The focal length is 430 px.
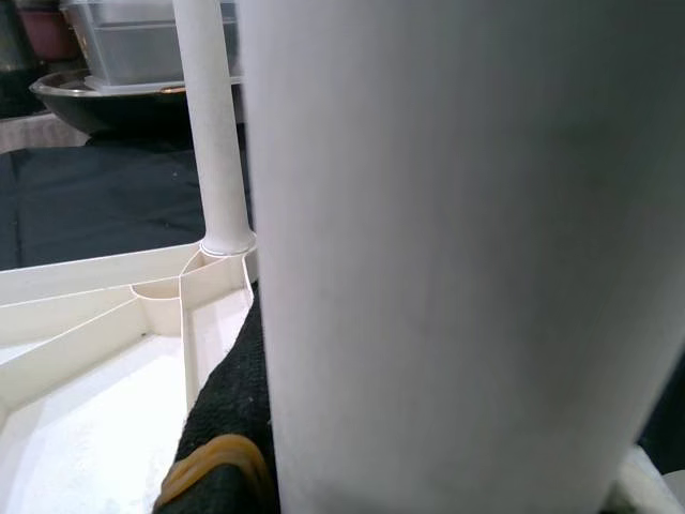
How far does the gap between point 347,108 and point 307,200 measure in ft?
0.04

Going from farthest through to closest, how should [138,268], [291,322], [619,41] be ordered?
[138,268] > [291,322] > [619,41]

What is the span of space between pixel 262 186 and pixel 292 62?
16 millimetres

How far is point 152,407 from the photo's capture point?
0.20m

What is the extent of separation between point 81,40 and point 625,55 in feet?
2.21

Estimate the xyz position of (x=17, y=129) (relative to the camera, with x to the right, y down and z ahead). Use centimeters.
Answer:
(-41.9, -15.9, 55.6)

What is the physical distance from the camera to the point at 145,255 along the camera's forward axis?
0.903 feet

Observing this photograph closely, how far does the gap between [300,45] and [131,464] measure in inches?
7.44

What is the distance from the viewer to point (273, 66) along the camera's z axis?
0.155 feet

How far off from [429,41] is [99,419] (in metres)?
0.22

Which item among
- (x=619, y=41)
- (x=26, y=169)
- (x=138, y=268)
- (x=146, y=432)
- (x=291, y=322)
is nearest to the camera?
(x=619, y=41)

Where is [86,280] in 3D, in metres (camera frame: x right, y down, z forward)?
(-0.160, 0.018, 0.269)

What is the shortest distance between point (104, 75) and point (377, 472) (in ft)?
2.12

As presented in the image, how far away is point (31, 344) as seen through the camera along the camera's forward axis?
242 millimetres

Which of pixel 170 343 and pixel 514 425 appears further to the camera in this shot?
pixel 170 343

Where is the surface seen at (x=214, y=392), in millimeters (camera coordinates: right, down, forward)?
(-21, 23, 70)

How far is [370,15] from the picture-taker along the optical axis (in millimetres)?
40

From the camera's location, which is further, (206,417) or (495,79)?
(206,417)

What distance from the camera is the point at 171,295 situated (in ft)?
0.83

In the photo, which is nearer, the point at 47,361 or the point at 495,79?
the point at 495,79

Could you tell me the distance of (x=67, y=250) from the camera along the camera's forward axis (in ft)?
1.04

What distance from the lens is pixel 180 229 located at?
0.35 metres

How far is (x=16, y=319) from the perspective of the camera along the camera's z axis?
0.805 ft
